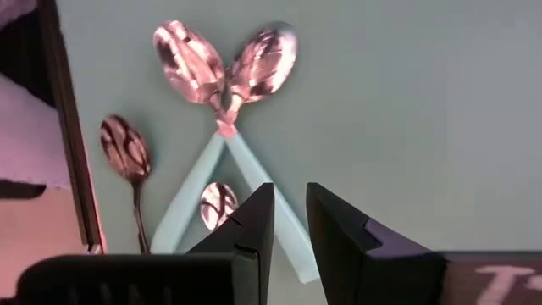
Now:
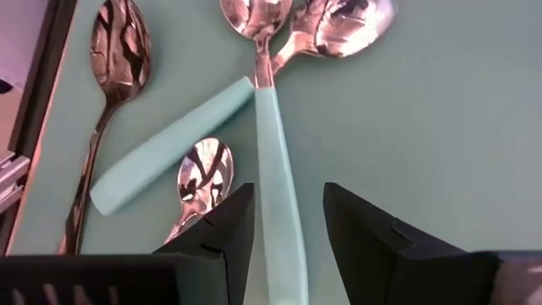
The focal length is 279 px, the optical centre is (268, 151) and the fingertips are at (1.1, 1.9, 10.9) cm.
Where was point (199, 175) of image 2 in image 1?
[215, 212]
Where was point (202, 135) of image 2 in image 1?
[205, 185]
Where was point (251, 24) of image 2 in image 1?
[202, 95]
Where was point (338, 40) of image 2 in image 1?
[269, 75]
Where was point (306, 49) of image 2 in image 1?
[247, 98]
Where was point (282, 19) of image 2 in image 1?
[221, 82]
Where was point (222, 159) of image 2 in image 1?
[225, 198]
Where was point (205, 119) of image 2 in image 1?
[201, 174]
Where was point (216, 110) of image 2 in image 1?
[206, 165]
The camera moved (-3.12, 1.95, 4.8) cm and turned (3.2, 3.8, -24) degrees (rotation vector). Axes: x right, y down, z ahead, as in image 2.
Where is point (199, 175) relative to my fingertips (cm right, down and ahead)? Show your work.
Match in image 1: (215, 212)
Lens distortion: small
Without the rotation = (215, 212) rotated by (-3.2, -3.8, 24) degrees = (171, 198)
Shift in x = 171 - 199 = -28 px
Pixels from centre = 171 - 268 = -97 px
Depth = (focal length · move right - pixels from centre · move ahead) / shift = (279 · (-3.12) - (-97) · 4.8) / (-28) = (-870.48 - (-465.6)) / (-28) = -404.88 / (-28) = 14.5 cm
Right of the camera = (x - centre x) · depth / focal length = (199 - 268) · 14.5 / 279 = -3.6 cm
Down from the camera = (y - centre y) · depth / focal length = (175 - 151) · 14.5 / 279 = 1.2 cm
From the fingertips = (right, down, depth) - fingertips = (-3.6, 1.2, 14.5) - (1.1, 1.9, 10.9) = (-4.7, -0.7, 3.6) cm
Between the fingers? no
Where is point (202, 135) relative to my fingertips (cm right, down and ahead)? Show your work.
Match in image 1: (205, 185)
Lens distortion: small
Without the rotation = (205, 185) rotated by (-3.2, -3.8, 24) degrees = (173, 168)
Shift in y = 168 - 135 = 33 px
Pixels from centre = 168 - 151 = 17 px
Depth = (focal length · move down - pixels from centre · move ahead) / shift = (279 · 1.95 - 17 · 4.8) / 33 = (544.05 - 81.6) / 33 = 462.45 / 33 = 14.0 cm
Right of the camera = (x - centre x) · depth / focal length = (202 - 268) · 14.0 / 279 = -3.3 cm
Down from the camera = (y - centre y) · depth / focal length = (135 - 151) · 14.0 / 279 = -0.8 cm
From the fingertips = (right, down, depth) - fingertips = (-3.3, -0.8, 14.0) - (1.1, 1.9, 10.9) = (-4.4, -2.7, 3.1) cm
Between the fingers? no
